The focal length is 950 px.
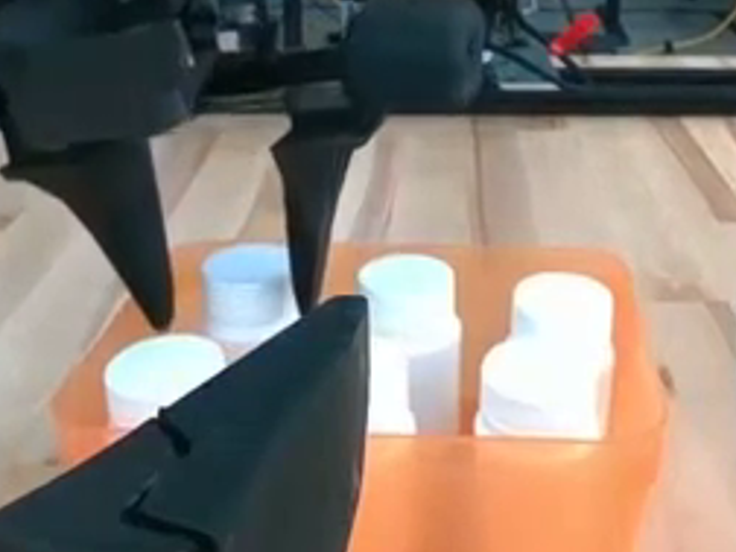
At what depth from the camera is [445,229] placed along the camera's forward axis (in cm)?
57.6

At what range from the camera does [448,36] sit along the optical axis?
277 millimetres

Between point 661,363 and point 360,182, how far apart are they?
276 millimetres

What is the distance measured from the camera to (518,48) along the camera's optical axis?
0.77 meters

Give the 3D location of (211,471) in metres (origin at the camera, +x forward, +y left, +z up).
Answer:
(0.072, 0.011, -0.014)

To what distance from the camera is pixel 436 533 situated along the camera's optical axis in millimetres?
287

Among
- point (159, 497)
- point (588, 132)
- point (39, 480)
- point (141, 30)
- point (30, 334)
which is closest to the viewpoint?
point (159, 497)

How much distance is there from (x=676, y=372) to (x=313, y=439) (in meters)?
0.37

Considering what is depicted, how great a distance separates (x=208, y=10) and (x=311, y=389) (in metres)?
0.21

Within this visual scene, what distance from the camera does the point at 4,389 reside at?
43.9 centimetres

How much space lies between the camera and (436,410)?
309 millimetres

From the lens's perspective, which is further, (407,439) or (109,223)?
(109,223)

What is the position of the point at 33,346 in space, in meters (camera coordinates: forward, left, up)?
(0.470, 0.154, -0.031)

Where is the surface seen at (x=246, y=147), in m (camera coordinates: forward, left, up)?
(0.706, 0.086, 0.095)

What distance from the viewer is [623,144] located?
2.263 ft

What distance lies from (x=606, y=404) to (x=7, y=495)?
227 mm

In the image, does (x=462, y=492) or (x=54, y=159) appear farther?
(x=54, y=159)

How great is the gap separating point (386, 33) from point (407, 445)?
12.0cm

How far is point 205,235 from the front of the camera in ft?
1.90

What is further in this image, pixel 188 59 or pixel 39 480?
pixel 39 480

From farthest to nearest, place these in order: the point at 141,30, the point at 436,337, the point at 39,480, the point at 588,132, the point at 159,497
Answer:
the point at 588,132 > the point at 39,480 > the point at 436,337 > the point at 141,30 > the point at 159,497

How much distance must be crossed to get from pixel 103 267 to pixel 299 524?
47.9cm

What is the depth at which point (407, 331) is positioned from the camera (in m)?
0.30
